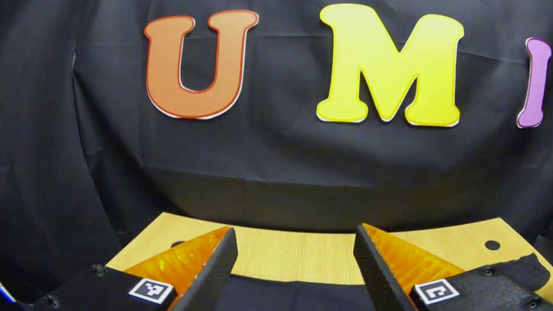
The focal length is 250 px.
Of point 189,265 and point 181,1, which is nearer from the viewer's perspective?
point 189,265

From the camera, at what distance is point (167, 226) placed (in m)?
0.64

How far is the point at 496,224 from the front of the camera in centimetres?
54.4

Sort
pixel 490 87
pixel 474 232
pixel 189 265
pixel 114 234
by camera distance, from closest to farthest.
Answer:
1. pixel 189 265
2. pixel 490 87
3. pixel 474 232
4. pixel 114 234

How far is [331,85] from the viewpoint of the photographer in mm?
487

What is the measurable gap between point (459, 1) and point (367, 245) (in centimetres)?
63.4

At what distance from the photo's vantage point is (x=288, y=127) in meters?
0.54

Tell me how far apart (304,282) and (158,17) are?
2.585ft

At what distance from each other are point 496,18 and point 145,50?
3.075 ft

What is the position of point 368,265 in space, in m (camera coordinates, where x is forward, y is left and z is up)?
(0.111, -0.046, -0.067)

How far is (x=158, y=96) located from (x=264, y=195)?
38.9cm

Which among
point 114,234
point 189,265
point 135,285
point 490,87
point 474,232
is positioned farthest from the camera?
point 114,234

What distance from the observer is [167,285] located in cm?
7.6

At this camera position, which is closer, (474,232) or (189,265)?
(189,265)

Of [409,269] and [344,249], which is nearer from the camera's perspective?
[409,269]

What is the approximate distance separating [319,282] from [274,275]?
0.10m

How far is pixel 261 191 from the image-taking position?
59.9cm

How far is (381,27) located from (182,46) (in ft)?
1.52

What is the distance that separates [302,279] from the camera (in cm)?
47.1

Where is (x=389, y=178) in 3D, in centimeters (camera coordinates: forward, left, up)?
(53.5, -26.4, -6.6)

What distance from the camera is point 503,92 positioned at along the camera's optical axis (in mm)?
413

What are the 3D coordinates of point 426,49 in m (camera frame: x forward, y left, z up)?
(0.415, -0.323, 0.257)

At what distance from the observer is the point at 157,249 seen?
538 mm
